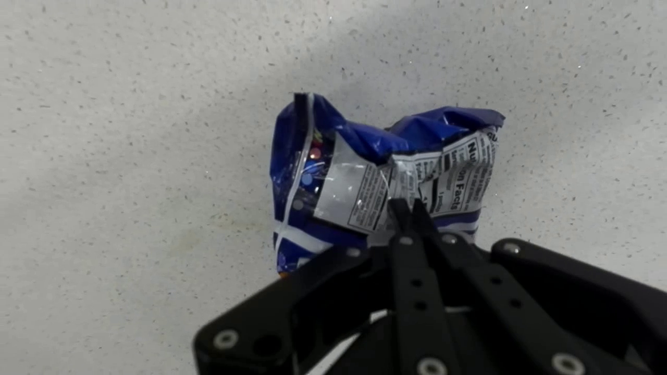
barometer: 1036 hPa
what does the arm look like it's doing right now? It looks like the gripper is reaching for or grasping an item lying on the surface.
In this picture, how far from the camera is the spot at pixel (179,22) (mm)? Number only. 211
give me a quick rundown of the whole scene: A crinkled blue and silver wrapper with printed nutrition text lies on a pale speckled surface. A black gripper comes in from the bottom of the frame with its tips at the wrapper. Nothing else is on the visible part of the surface.
how far between the spot at pixel (578,204) and the bag at (341,195)
I need it in mm. Number only. 201
Is the spot at pixel (578,204) out past 100 mm from the camera? Yep.
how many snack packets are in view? Just one
Find the depth of the spot at pixel (267,318). I need it in mm. Number only. 93
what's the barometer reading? The barometer reads 1036 hPa.
